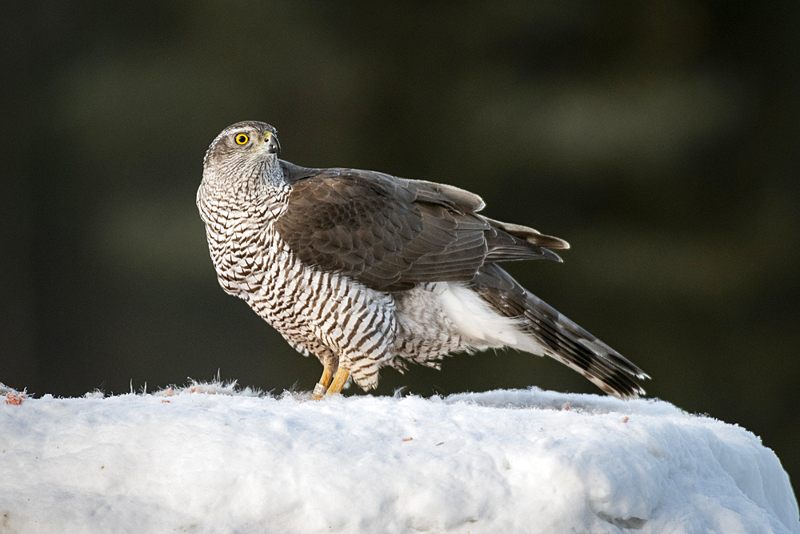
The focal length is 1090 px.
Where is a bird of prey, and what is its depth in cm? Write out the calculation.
Location: (379, 268)
Edges: (197, 198), (645, 374)
Apparent span = √((645 - 197)² + (374 - 198)²) = 481 px
True span ≈ 48.0 cm
Distance from the camera = focal length · true span / apparent span = 1090 · 48.0 / 481 = 108.8 cm
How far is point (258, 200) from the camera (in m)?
1.061
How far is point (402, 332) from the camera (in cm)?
109.2
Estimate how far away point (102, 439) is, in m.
0.765
